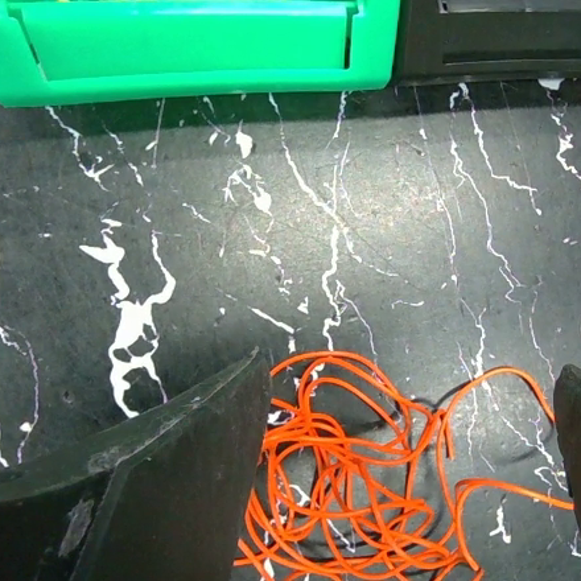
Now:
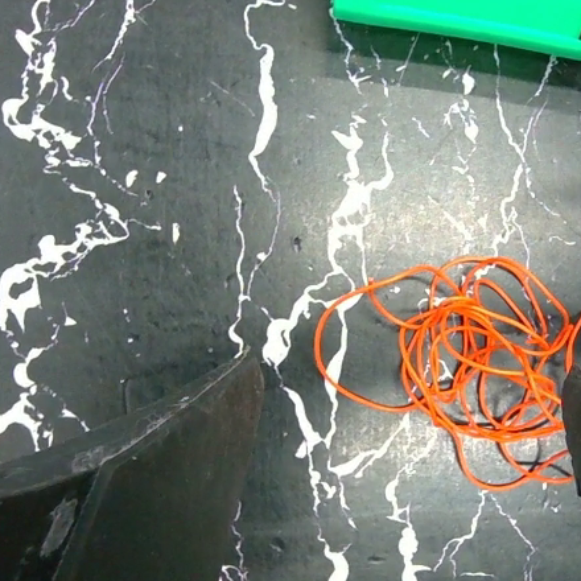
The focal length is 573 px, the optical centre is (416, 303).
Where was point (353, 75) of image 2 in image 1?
[89, 169]
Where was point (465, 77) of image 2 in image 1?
[238, 136]
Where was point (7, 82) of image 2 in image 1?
out of view
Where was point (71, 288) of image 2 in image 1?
out of view
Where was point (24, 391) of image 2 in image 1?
out of view
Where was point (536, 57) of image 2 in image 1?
[324, 90]
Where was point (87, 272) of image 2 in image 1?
out of view
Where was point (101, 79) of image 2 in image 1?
out of view
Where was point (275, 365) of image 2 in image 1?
hidden
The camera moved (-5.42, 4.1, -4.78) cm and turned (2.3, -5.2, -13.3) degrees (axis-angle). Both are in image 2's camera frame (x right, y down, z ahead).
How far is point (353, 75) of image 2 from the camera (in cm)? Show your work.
Match in image 1: (89, 169)
Lens distortion: small
Without the rotation = (89, 169) rotated by (-2.3, 5.2, 13.3) degrees = (191, 136)
Disparity in x = 191 − 353 = -162 px
Pixels from centre = 191 − 416 = -225 px
Depth = (focal length × move right − pixels from centre × move ahead) ÷ disparity = (573 × (-5.42) − (-225) × (-4.78)) ÷ (-162) = (-3105.66 − 1075.5) ÷ (-162) = -4181.16 ÷ (-162) = 25.8 cm
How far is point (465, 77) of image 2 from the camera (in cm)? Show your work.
Match in image 1: (238, 136)
Lens distortion: small
Without the rotation = (238, 136) rotated by (-2.3, 5.2, 13.3) degrees = (334, 134)
Disparity in x = 334 − 465 = -131 px
Pixels from centre = 334 − 416 = -82 px
Depth = (focal length × move right − pixels from centre × move ahead) ÷ disparity = (573 × (-5.42) − (-82) × (-4.78)) ÷ (-131) = (-3105.66 − 391.96) ÷ (-131) = -3497.62 ÷ (-131) = 26.7 cm
